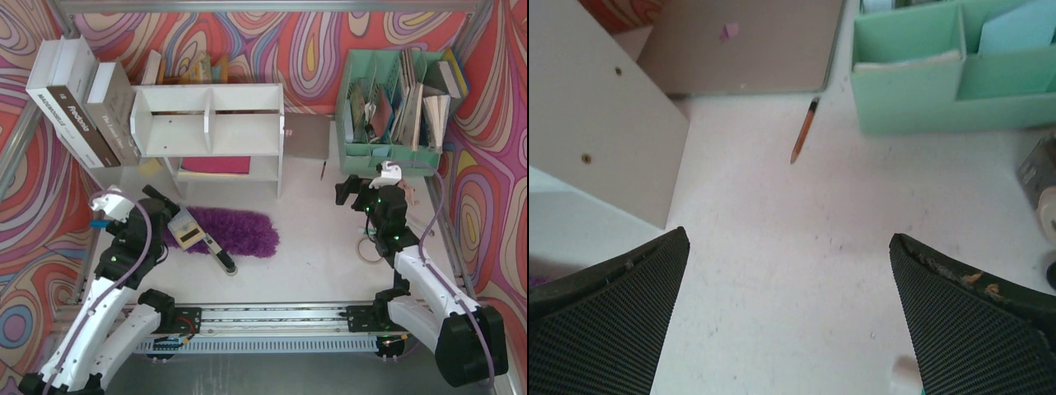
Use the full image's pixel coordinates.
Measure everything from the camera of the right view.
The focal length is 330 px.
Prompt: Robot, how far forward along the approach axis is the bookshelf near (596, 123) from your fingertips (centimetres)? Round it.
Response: 15 centimetres

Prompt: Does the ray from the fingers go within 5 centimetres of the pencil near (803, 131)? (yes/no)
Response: no

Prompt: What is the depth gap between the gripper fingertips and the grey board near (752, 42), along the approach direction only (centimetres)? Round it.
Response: 35 centimetres

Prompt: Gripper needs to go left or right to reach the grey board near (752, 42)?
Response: left

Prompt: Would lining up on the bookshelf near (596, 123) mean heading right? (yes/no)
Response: no

